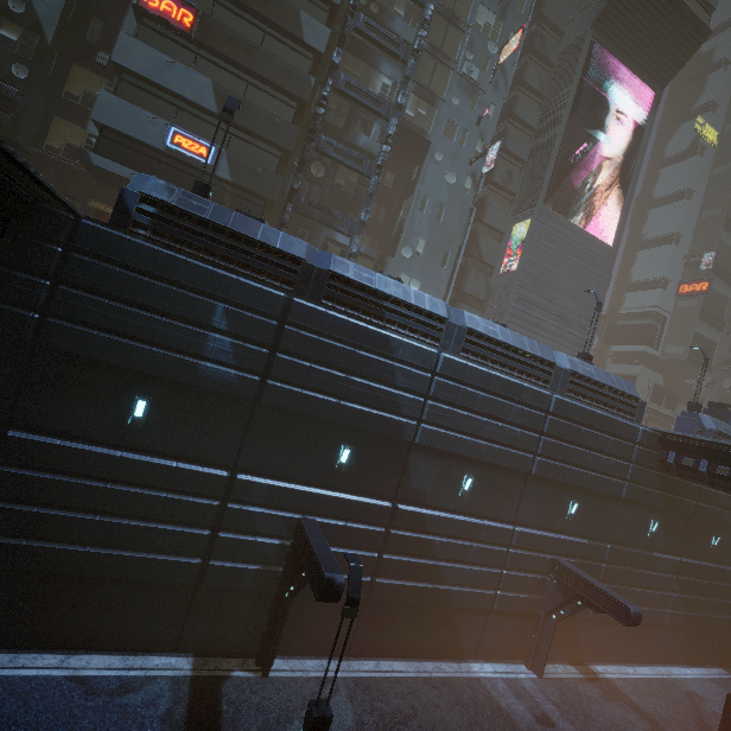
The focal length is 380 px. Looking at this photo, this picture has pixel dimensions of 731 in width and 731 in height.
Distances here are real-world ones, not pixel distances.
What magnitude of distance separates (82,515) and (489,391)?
14.2 m

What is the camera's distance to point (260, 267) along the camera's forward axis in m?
12.4

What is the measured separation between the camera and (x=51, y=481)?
10.4 meters

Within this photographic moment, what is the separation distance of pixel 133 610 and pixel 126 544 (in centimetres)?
222

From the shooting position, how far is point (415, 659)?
1508 centimetres

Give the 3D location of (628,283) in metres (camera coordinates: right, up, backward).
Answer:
(36.06, 11.27, -52.05)

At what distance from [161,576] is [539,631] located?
1577cm

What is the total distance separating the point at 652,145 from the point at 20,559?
253ft

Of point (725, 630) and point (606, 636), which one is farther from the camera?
point (725, 630)

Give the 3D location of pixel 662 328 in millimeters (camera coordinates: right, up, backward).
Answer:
(37942, 4737, -48349)

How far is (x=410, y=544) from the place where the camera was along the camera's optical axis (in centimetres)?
1446

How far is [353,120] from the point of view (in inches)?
1009

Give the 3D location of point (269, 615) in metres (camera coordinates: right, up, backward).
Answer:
(-3.16, -8.30, -12.53)

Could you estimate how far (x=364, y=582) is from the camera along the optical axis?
1389 cm

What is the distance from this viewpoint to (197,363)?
454 inches

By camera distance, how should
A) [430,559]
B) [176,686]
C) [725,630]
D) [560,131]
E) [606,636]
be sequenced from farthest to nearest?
[560,131] > [725,630] > [606,636] > [430,559] > [176,686]

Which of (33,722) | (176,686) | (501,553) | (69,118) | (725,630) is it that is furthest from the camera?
(725,630)

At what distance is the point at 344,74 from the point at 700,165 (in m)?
50.5

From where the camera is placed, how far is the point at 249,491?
12.3m

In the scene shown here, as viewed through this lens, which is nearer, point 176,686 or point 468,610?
point 176,686

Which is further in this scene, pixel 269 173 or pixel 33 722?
pixel 269 173

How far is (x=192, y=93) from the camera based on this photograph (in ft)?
64.3

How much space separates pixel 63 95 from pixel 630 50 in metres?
41.0
